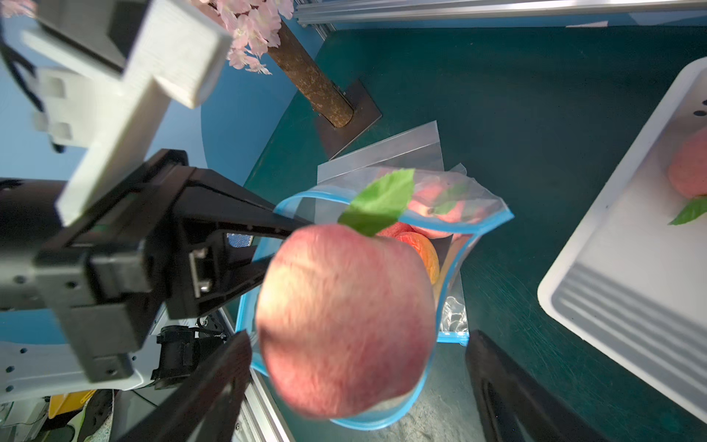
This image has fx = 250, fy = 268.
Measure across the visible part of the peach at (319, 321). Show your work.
Real size ≈ 6.9 cm
Edge pixels: (256, 328), (434, 310)
Apparent size = √((434 - 256)² + (328 - 310)²) = 179 px
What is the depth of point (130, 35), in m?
0.09
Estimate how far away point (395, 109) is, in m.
0.50
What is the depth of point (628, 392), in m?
0.23
